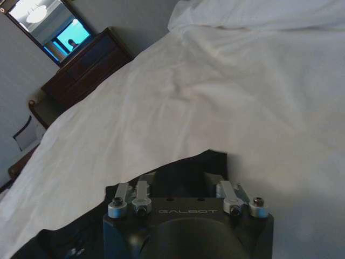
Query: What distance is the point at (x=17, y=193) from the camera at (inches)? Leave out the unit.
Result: 27.8
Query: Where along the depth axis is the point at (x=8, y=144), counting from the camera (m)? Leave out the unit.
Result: 3.430
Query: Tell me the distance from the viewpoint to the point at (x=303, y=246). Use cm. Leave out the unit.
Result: 15.0
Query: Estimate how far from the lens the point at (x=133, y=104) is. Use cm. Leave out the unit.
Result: 57.1
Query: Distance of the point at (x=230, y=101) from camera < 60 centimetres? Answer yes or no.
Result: yes
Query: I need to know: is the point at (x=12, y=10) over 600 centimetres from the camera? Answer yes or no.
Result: no
